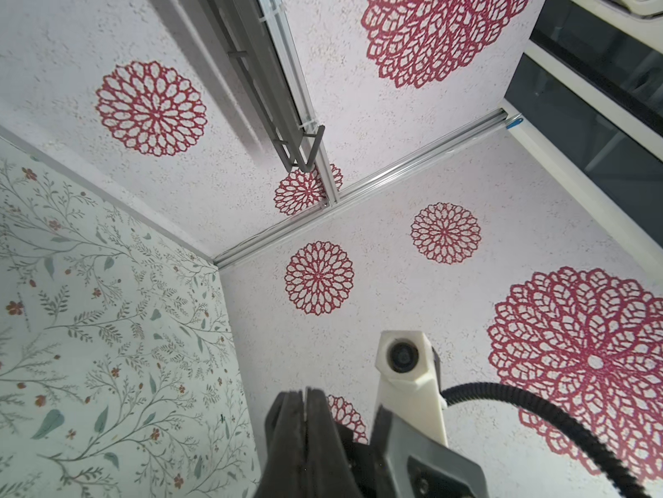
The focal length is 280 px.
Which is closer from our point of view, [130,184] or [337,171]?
[130,184]

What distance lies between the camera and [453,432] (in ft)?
2.094

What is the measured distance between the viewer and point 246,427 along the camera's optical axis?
623mm

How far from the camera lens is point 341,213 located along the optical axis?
0.859 meters

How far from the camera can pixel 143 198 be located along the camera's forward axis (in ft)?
1.906

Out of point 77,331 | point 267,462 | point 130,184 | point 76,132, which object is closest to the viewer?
point 267,462

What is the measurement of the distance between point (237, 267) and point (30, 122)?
559 millimetres

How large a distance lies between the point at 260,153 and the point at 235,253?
1.147 ft

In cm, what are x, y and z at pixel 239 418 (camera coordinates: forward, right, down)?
(61.2, -21.0, 35.7)

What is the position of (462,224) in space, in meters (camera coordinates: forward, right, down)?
(0.777, 0.344, -0.061)

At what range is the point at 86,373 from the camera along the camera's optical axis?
0.330 m

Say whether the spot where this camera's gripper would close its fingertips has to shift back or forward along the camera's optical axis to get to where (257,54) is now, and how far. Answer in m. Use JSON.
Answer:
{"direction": "forward", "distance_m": 0.247}

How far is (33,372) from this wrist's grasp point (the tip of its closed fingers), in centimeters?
37.3

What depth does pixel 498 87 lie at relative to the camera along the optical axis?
0.760 metres

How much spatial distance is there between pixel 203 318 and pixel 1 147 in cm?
43.9

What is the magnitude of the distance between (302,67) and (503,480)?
2.783 feet

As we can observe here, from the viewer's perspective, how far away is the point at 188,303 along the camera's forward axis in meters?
0.605

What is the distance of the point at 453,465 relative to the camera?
0.126m

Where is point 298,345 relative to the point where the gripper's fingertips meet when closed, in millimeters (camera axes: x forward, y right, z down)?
(659, -84, 195)

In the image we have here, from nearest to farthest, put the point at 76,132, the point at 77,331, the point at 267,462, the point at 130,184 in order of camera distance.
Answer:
the point at 267,462, the point at 77,331, the point at 76,132, the point at 130,184

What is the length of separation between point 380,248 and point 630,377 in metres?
0.553

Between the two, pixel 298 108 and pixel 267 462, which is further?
pixel 298 108

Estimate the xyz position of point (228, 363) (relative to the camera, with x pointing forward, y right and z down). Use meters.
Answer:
(0.663, -0.255, 0.263)

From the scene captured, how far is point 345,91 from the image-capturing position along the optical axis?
57.1 centimetres

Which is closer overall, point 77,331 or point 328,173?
point 77,331

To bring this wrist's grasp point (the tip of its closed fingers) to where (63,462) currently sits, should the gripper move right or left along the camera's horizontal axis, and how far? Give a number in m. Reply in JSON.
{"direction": "left", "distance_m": 0.276}

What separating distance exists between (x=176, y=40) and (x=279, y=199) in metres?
0.419
